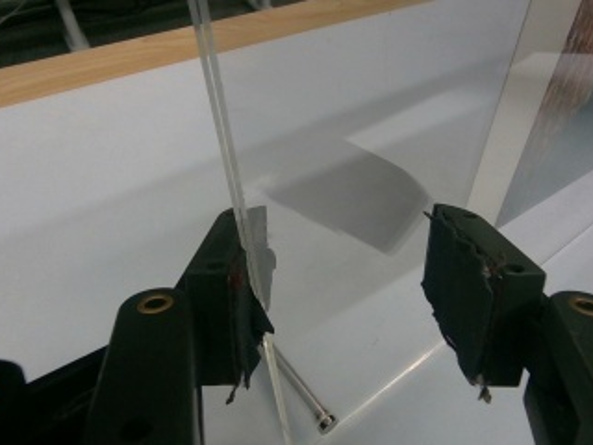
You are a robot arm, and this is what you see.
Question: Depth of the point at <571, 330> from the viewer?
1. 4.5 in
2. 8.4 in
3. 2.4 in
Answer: 3.

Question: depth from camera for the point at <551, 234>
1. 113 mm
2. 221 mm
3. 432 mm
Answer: 2.

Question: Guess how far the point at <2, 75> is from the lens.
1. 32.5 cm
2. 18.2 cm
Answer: 1.

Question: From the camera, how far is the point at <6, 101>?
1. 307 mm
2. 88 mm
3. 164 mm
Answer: 1.

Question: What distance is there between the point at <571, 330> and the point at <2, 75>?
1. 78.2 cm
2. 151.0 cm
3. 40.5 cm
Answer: 3.

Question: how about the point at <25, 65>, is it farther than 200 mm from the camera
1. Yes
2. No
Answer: 1.

